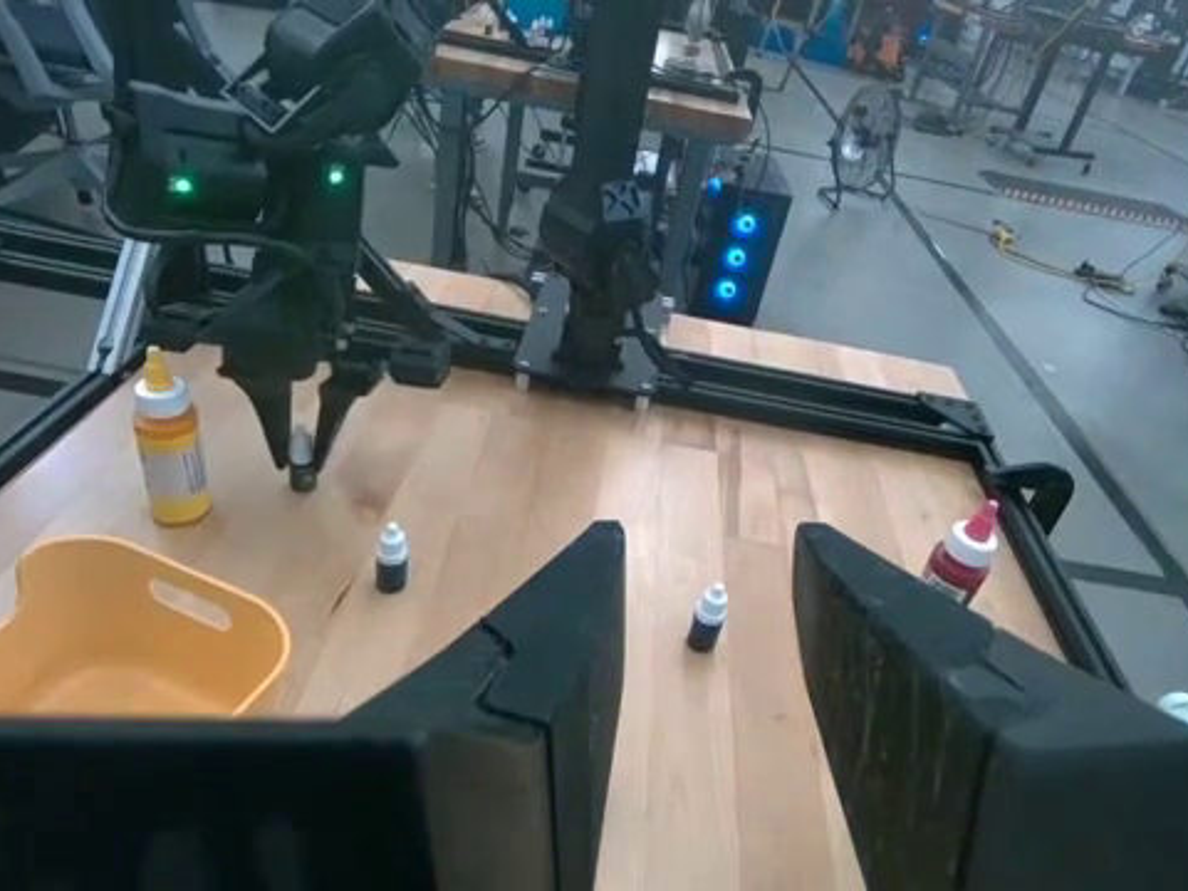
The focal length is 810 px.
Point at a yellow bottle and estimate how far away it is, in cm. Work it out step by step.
Location: (164, 409)
Edges: (154, 347), (181, 523)
Size in the image = sqrt((181 - 154)^2 + (523 - 347)^2) = 178 px
Real size: about 11.1 cm
Depth = focal length * real size / size in the image = 810 * 11.1 / 178 = 50.5 cm
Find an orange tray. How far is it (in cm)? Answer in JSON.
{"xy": [129, 639], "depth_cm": 40.5}
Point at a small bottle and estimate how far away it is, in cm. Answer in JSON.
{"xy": [961, 555], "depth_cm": 48.8}
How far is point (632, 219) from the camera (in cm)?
63.4
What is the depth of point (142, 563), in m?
0.383
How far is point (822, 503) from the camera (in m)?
0.655
